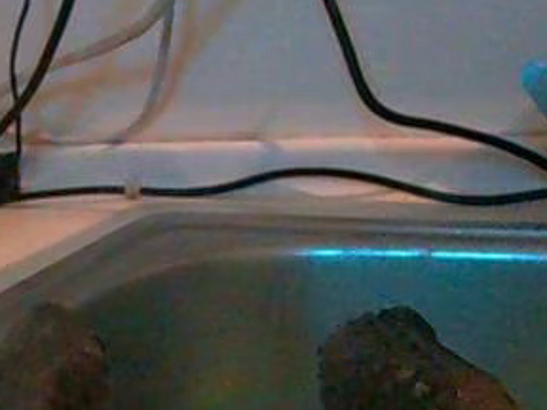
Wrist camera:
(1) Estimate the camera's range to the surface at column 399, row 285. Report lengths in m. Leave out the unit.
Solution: 0.399
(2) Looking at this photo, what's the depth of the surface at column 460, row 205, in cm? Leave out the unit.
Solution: 45.7
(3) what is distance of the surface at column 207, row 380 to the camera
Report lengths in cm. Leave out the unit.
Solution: 40.4
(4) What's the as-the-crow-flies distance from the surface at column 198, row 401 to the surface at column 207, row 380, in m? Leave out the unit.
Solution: 0.013
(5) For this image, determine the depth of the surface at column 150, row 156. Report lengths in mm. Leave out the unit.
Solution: 529
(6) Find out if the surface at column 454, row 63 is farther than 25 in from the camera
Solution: no
